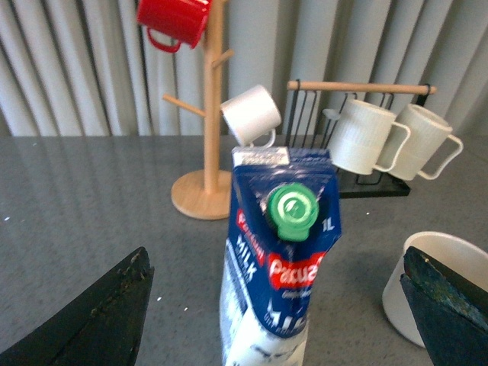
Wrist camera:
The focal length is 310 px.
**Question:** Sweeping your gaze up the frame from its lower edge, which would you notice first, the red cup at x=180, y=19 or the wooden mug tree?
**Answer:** the wooden mug tree

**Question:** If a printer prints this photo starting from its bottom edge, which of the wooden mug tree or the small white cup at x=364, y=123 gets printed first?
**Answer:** the wooden mug tree

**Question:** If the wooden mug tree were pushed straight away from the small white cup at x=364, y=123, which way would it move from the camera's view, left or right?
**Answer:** left

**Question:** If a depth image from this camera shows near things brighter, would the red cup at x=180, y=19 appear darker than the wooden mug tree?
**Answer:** no

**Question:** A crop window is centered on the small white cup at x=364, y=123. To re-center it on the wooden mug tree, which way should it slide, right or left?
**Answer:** left

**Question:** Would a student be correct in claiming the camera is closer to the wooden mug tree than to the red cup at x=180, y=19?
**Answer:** no

